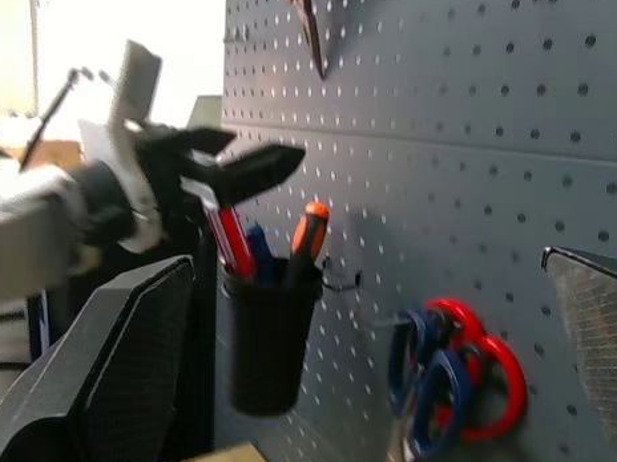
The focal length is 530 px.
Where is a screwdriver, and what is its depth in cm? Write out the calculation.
Pixel: (311, 230)
Endpoints: (292, 285), (320, 203)
Span in pixels = sqrt((320 - 292)**2 + (285 - 203)**2) = 87 px
Real span ~ 6.7 cm
Depth = focal length * real span / span in pixels = 530 * 6.7 / 87 = 40.8 cm
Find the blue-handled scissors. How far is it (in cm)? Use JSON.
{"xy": [426, 373], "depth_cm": 34.4}
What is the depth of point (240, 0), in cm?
58.5
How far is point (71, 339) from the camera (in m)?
0.073
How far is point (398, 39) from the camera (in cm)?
37.1
